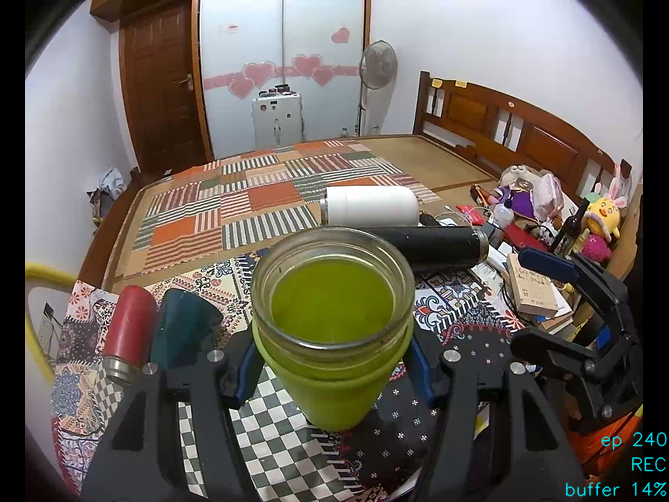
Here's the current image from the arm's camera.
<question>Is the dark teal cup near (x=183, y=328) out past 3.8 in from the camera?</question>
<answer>yes</answer>
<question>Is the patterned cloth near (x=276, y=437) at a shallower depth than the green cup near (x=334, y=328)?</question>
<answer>no</answer>
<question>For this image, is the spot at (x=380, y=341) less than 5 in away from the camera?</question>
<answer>yes</answer>
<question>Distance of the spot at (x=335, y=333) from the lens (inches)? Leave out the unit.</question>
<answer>4.6</answer>
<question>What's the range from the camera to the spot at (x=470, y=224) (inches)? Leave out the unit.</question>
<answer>28.8</answer>
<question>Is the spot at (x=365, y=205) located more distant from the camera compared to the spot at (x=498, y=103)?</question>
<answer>no</answer>
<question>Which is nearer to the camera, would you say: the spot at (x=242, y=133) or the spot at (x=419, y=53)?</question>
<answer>spot at (x=419, y=53)</answer>
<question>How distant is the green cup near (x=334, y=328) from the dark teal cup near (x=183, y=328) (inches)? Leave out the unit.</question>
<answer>6.2</answer>
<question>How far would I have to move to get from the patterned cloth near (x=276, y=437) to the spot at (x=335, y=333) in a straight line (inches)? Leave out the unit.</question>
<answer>5.7</answer>
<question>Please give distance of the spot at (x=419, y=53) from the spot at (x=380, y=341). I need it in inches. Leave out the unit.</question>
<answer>77.8</answer>
